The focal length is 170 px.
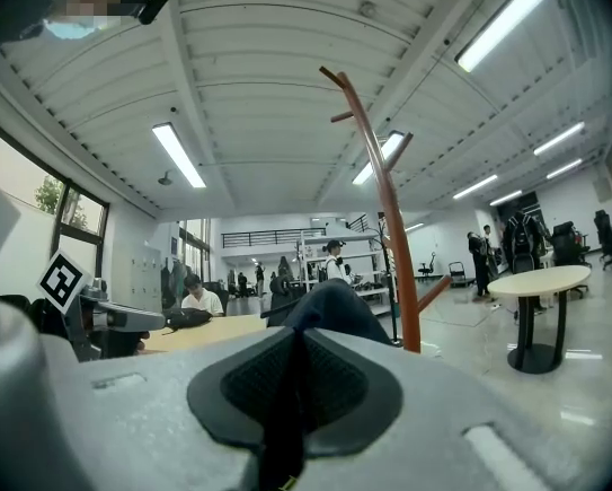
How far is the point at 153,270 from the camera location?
2434 millimetres

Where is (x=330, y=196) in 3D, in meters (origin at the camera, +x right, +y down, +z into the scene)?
(0.591, -1.150, 3.939)

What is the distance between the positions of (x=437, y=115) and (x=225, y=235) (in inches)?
209.89

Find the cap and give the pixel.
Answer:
[329, 297]

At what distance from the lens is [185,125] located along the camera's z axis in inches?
57.39

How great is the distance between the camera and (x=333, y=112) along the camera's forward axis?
5.486ft

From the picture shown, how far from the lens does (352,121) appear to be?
5.958 feet

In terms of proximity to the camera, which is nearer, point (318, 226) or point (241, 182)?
point (241, 182)

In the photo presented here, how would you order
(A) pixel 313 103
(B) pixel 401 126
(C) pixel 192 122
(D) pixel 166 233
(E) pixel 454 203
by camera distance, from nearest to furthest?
(C) pixel 192 122 < (A) pixel 313 103 < (B) pixel 401 126 < (D) pixel 166 233 < (E) pixel 454 203

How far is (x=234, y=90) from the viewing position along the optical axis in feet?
4.061

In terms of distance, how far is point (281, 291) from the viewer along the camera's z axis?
4.384 ft

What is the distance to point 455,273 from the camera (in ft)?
13.601

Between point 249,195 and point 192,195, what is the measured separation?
3.876ft

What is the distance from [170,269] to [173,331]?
9.789 feet

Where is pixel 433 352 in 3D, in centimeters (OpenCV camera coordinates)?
(148.9, 124.5, 152.9)

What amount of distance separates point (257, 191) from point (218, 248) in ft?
7.751

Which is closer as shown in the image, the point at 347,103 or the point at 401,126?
the point at 347,103

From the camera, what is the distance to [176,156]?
1463 mm

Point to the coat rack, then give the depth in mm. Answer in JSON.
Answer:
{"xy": [388, 212], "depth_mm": 302}
